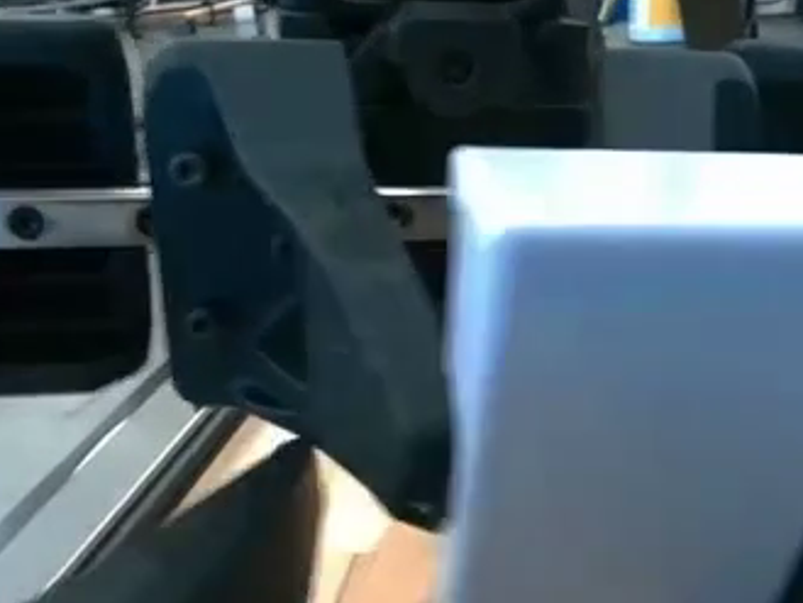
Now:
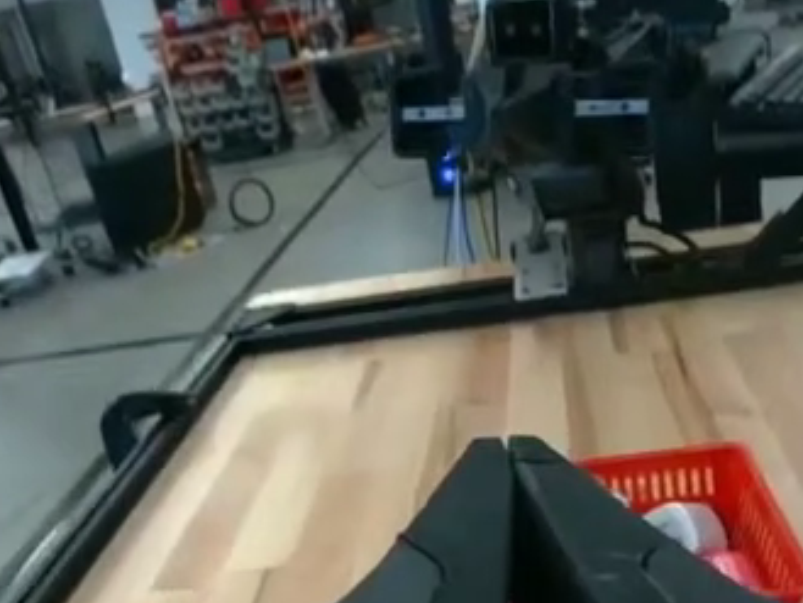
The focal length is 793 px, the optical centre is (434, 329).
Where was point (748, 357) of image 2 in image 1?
out of view
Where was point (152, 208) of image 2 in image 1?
hidden
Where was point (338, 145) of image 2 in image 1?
hidden
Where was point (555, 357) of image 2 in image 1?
hidden
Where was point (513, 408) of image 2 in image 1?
hidden
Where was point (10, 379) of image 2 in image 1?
hidden
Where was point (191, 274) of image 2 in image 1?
hidden
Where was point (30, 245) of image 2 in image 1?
hidden
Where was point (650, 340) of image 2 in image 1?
hidden
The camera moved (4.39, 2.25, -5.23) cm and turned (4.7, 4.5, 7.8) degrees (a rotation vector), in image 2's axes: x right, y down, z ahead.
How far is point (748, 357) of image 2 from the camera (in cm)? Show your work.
In image 1: out of view, so can't triangulate
Estimated depth ≈ 60.9 cm
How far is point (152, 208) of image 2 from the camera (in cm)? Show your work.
In image 1: hidden, so can't triangulate
Estimated depth ≈ 455.6 cm
